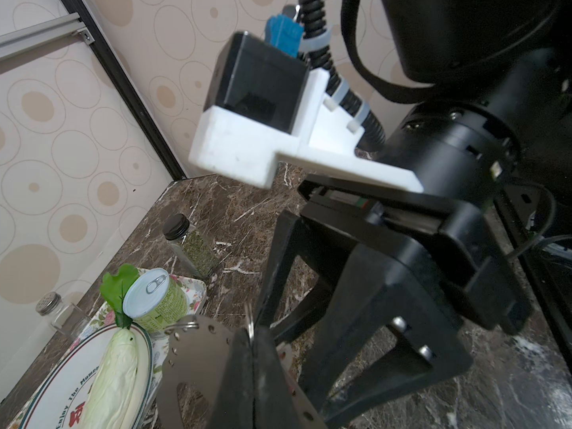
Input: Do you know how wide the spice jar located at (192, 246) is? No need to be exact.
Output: 51 mm
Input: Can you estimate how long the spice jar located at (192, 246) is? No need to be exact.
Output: 109 mm
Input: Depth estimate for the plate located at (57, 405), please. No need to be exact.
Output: 366 mm
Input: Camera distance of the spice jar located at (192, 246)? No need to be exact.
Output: 421 mm
